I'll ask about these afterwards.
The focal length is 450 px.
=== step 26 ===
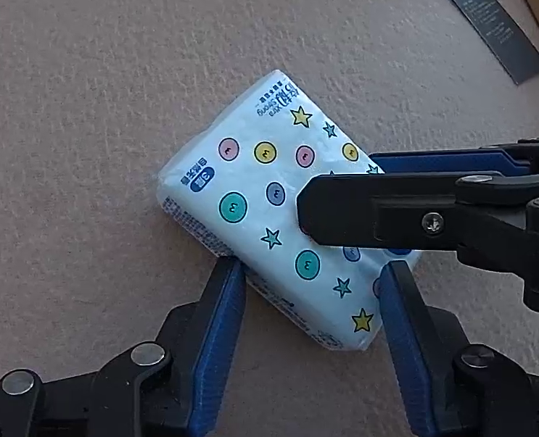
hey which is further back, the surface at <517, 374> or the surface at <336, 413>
surface at <336, 413>
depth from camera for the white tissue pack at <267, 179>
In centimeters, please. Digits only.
12.2
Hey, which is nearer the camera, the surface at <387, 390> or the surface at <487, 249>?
surface at <487, 249>
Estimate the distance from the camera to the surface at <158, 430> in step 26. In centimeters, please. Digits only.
7.1
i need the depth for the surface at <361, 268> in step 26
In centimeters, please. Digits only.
12.4
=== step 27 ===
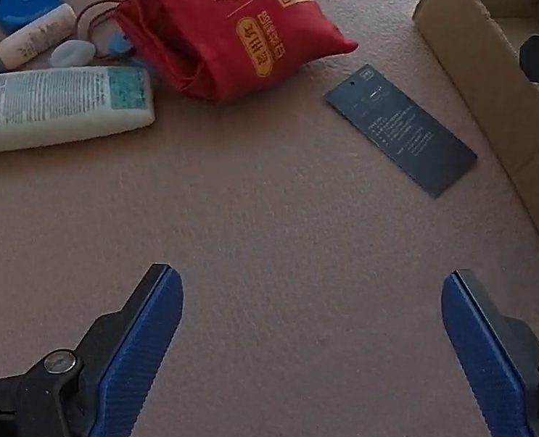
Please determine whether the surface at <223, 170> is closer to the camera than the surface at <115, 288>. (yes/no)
No
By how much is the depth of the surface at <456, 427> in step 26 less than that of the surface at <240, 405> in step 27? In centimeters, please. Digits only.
12.7
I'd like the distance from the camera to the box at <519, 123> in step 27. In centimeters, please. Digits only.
24.2
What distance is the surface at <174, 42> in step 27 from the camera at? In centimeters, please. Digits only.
22.2
